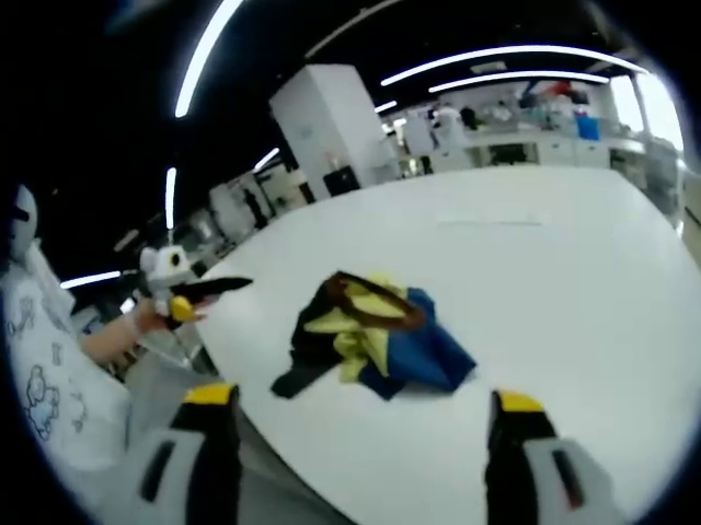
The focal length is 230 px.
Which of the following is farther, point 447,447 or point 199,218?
point 199,218

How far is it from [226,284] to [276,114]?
3644 mm

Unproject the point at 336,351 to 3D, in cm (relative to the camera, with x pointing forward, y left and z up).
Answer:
(31.1, 3.3, -9.5)

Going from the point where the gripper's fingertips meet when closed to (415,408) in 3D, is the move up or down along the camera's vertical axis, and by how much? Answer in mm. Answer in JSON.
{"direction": "down", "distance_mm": 77}

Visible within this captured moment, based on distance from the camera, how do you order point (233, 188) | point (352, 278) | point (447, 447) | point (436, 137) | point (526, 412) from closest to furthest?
point (526, 412) → point (447, 447) → point (352, 278) → point (436, 137) → point (233, 188)

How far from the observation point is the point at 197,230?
14.969 feet

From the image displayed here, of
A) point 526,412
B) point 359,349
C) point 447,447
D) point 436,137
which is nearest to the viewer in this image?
point 526,412

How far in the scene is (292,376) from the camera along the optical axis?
1.038ft

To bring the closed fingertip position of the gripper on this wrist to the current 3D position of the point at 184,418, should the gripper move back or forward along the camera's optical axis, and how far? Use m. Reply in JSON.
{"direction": "back", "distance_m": 0.071}

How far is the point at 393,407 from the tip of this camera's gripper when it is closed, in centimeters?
12.9

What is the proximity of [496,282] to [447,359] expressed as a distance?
0.533ft

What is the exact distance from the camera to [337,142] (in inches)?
98.75

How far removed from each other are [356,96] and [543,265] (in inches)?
137.05

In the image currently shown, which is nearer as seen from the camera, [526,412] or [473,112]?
[526,412]

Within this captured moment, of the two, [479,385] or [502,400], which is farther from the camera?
[479,385]

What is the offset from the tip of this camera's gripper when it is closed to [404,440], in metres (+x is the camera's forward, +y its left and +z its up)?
(0.060, -0.032, -0.101)

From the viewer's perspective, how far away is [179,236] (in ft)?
13.918

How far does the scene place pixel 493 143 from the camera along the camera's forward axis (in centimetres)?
169.8

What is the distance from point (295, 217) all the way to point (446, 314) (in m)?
1.480

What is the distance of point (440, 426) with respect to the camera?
0.186 m

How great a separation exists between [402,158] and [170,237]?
539.1 cm

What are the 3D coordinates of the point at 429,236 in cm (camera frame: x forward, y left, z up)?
(51.1, -16.1, 11.0)

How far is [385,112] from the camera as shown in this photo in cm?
476.4

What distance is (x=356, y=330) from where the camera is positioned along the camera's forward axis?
0.944 feet

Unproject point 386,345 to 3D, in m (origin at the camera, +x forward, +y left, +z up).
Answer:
(0.244, -0.028, -0.067)

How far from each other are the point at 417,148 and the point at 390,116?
3950 mm

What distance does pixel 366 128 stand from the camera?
8.803 ft
